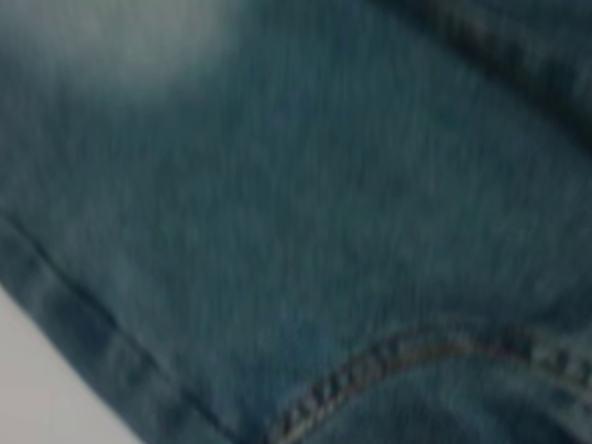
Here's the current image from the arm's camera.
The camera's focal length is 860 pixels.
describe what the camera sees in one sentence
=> A blurry close-up of blue denim with a faded patch, stitched seams and a pale surface at the lower left corner.
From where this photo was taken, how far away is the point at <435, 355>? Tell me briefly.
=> I'd estimate 26.3 cm.
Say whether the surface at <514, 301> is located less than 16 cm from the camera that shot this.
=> no
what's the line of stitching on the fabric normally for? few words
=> holding fabric pieces together
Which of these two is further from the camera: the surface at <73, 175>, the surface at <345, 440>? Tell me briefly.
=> That would be the surface at <73, 175>.
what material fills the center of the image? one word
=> denim
